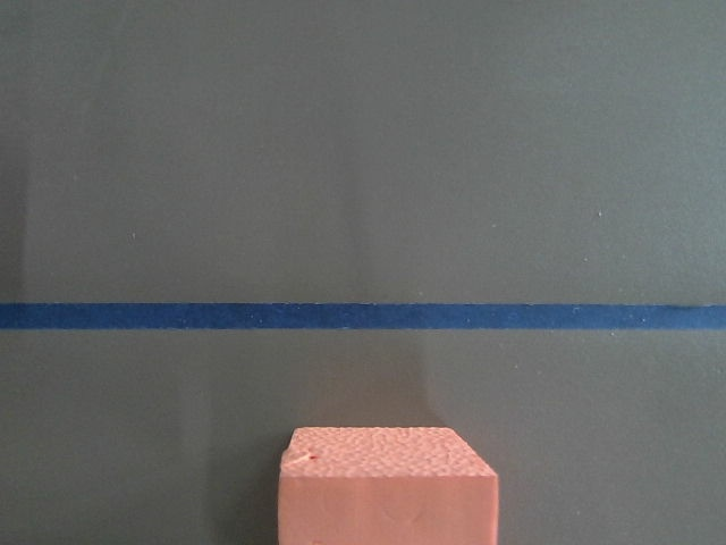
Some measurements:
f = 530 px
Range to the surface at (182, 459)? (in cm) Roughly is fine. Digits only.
20
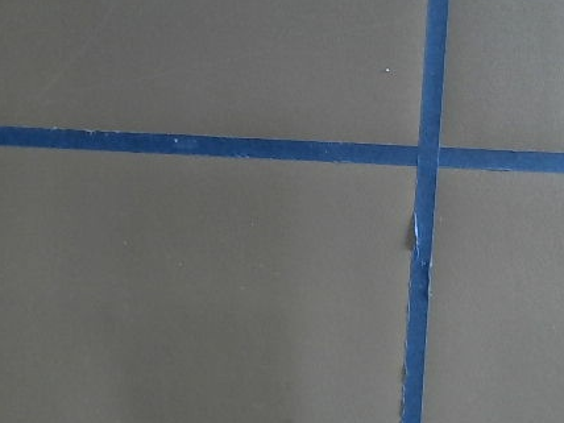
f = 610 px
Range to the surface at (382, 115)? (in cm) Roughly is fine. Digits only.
30
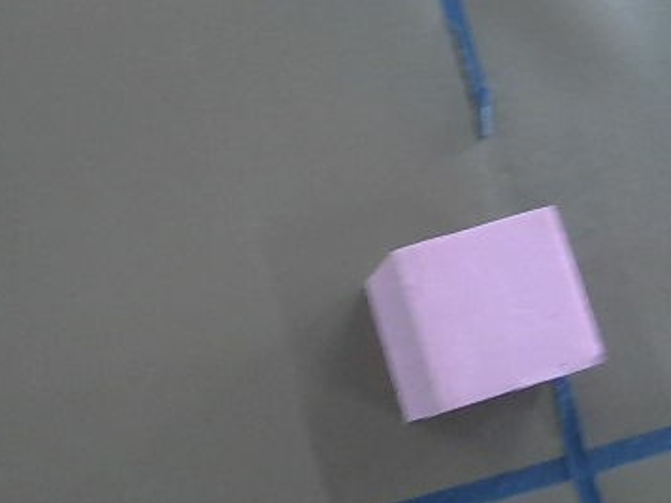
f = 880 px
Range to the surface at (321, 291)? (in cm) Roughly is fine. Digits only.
37
